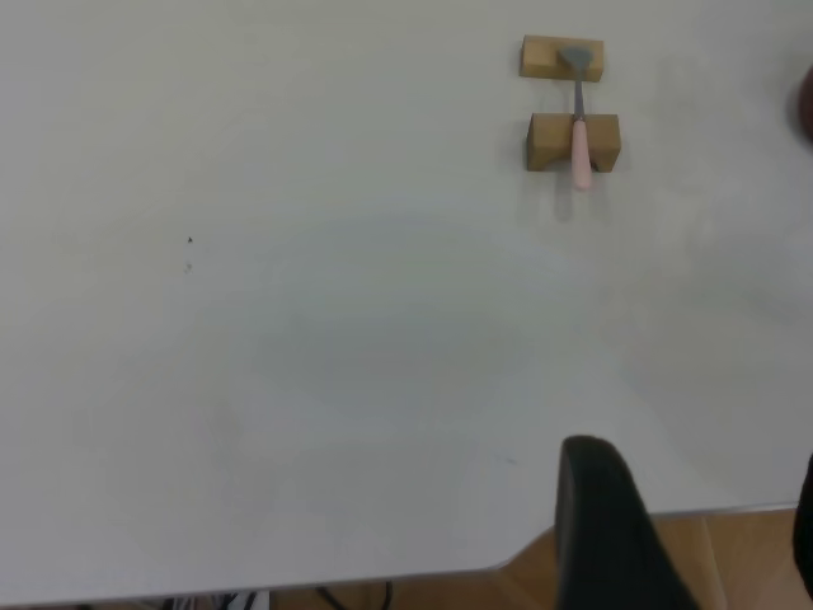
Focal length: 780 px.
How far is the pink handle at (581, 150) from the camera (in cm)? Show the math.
Real size ≈ 4.6 cm
Edges: (581, 120), (581, 189)
Apparent size = 189 - 120 = 69 px
Depth = focal length · real size / apparent size = 780 · 4.6 / 69 = 52.0 cm
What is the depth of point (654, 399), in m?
0.476
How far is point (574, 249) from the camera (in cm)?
52.2
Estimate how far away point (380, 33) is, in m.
0.606
